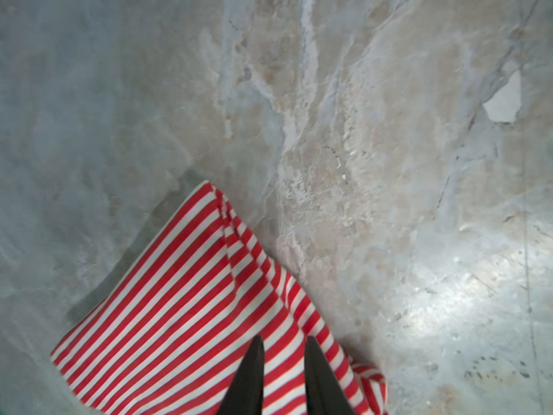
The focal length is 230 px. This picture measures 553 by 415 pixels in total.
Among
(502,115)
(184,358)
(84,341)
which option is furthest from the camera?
(84,341)

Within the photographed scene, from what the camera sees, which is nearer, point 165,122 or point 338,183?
point 338,183

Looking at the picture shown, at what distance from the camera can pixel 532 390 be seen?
12.7cm

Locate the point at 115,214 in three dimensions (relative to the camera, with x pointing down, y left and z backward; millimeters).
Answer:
(6, 126, -186)

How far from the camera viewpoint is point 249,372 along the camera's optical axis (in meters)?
0.07

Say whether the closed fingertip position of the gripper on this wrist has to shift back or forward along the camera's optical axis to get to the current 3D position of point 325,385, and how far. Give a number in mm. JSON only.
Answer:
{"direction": "back", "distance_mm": 27}

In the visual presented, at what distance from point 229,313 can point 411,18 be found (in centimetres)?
18.0

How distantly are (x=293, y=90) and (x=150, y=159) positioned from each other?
109mm

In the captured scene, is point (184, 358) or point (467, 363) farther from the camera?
point (184, 358)

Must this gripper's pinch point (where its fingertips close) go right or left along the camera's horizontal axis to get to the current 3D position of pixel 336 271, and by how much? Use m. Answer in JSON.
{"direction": "right", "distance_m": 0.036}

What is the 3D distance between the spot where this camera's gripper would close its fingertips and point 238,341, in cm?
6.8

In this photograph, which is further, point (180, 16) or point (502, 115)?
point (180, 16)

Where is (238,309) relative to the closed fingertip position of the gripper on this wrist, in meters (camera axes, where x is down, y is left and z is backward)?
(0.007, 0.025, -0.052)

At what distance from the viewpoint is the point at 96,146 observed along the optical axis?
17.9cm

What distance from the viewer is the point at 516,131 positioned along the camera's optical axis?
0.359ft

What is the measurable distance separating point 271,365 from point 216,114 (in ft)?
0.49

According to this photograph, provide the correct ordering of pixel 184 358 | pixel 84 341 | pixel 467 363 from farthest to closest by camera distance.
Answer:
pixel 84 341 → pixel 184 358 → pixel 467 363

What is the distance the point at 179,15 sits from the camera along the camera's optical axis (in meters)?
0.14

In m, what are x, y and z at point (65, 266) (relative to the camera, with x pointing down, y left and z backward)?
(0.050, 0.190, -0.214)

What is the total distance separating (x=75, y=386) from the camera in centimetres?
20.1

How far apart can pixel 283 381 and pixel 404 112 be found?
162 millimetres

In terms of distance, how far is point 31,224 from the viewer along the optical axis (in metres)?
0.21

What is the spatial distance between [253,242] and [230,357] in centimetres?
7.7

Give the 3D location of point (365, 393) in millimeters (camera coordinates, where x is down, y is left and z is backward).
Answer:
(108, -55, -140)

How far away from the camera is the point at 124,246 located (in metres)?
0.19

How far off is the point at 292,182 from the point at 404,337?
114mm

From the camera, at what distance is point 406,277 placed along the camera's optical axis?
135 mm
